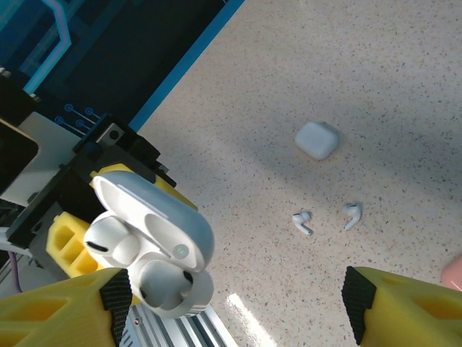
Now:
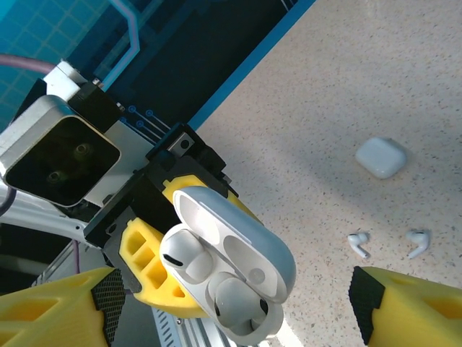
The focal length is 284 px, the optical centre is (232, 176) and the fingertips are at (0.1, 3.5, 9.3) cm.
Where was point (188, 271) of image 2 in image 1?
[115, 256]
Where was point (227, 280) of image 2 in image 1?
[152, 260]
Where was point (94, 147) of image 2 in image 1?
[5, 140]
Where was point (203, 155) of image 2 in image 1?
[135, 145]
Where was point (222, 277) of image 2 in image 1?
[148, 258]
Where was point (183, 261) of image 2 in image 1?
[109, 246]
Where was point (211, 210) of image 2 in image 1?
[129, 191]
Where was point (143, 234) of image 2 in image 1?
[71, 228]
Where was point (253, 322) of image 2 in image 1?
[182, 297]
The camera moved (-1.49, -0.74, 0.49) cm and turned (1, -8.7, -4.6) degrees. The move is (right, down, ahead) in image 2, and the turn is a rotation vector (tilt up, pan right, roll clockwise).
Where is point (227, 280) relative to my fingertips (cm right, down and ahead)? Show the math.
Same point in image 1: (152, 260)
Lens distortion: small
With the camera's turn undone = (152, 260) rotated by (-1, 8.7, 4.6) degrees = (190, 258)
Shift in x = 190 - 227 = -37 px
Pixels from centre = 190 - 232 = -42 px
Depth = (focal length * move right - pixels from centre * move ahead) / shift = (284 * (-1.49) - (-42) * 0.49) / (-37) = (-423.16 - (-20.58)) / (-37) = -402.58 / (-37) = 10.9 cm
Right of the camera = (x - centre x) * depth / focal length = (227 - 232) * 10.9 / 284 = -0.2 cm
Down from the camera = (y - centre y) * depth / focal length = (280 - 176) * 10.9 / 284 = 4.0 cm
Offset = (right, down, depth) - fingertips = (-0.2, 4.0, 10.9) - (0.1, 3.5, 9.3) = (-0.3, 0.5, 1.6) cm
Between the fingers? maybe
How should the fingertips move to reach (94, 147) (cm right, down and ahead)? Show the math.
Same point in image 1: (5, 140)
Lens distortion: small, but the shift is too small to rely on once the turn is undone
Estimated depth ~ 13.8 cm
Right of the camera = (x - centre x) * depth / focal length = (94 - 232) * 13.8 / 284 = -6.7 cm
Down from the camera = (y - centre y) * depth / focal length = (147 - 176) * 13.8 / 284 = -1.4 cm
Offset = (right, down, depth) - fingertips = (-6.7, -1.4, 13.8) - (0.1, 3.5, 9.3) = (-6.8, -4.9, 4.5) cm
Between the fingers? no
